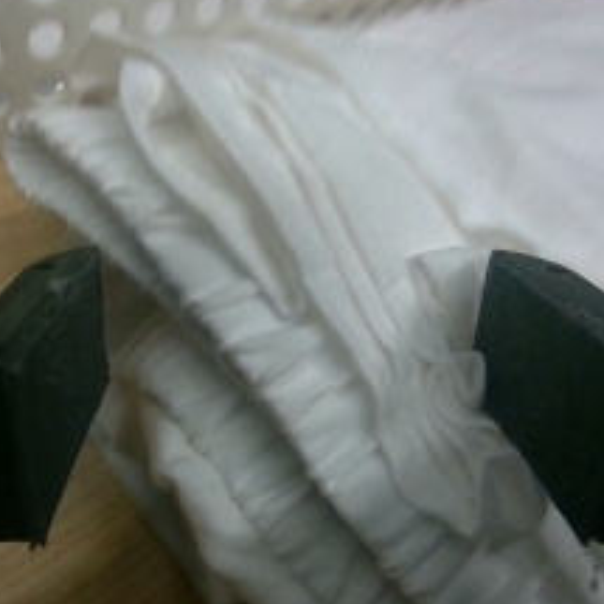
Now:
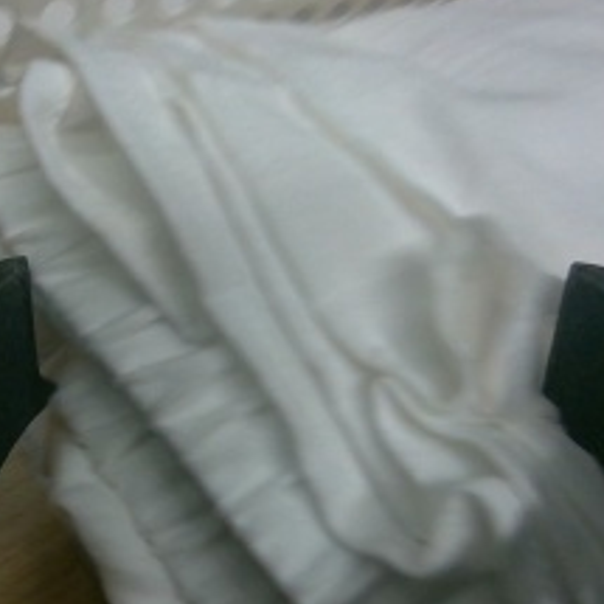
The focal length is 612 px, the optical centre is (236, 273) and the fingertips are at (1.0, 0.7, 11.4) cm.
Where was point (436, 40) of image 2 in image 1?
[462, 43]
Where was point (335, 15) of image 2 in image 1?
[352, 18]
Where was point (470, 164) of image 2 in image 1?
[503, 155]
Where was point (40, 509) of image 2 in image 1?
[109, 489]
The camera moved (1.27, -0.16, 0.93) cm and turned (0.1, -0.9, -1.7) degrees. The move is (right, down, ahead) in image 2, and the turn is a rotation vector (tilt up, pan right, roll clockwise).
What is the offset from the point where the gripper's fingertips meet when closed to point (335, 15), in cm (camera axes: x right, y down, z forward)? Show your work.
Same point in image 1: (352, 18)
Lens distortion: small
Corrected for the turn = (352, 18) rotated by (-0.1, 0.9, 1.7) degrees = (369, 22)
Shift in x = 369 - 335 = 34 px
Pixels from centre = 369 - 236 = 133 px
Depth = (focal length * move right - pixels from centre * move ahead) / shift = (612 * 1.27 - 133 * 0.93) / 34 = (777.24 - 123.69) / 34 = 653.55 / 34 = 19.2 cm
Right of the camera = (x - centre x) * depth / focal length = (335 - 236) * 19.2 / 612 = 3.1 cm
Down from the camera = (y - centre y) * depth / focal length = (15 - 273) * 19.2 / 612 = -8.1 cm
From the fingertips = (right, down, depth) - fingertips = (3.1, -8.1, 19.2) - (1.0, 0.7, 11.4) = (2.1, -8.8, 7.8) cm
Would the fingertips close on that exact spot? no
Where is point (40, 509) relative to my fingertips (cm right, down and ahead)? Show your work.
Same point in image 1: (109, 489)
Lens distortion: small
Corrected for the turn = (109, 489) rotated by (-0.1, 0.9, 1.7) degrees = (113, 486)
Shift in x = 113 - 40 = 73 px
Pixels from centre = 113 - 236 = -123 px
Depth = (focal length * move right - pixels from centre * move ahead) / shift = (612 * 1.27 - (-123) * 0.93) / 73 = (777.24 - (-114.39)) / 73 = 891.63 / 73 = 12.2 cm
Right of the camera = (x - centre x) * depth / focal length = (40 - 236) * 12.2 / 612 = -3.9 cm
Down from the camera = (y - centre y) * depth / focal length = (509 - 273) * 12.2 / 612 = 4.7 cm
From the fingertips = (right, down, depth) - fingertips = (-3.9, 4.7, 12.2) - (1.0, 0.7, 11.4) = (-4.9, 4.0, 0.8) cm
Would the fingertips close on that exact spot? no
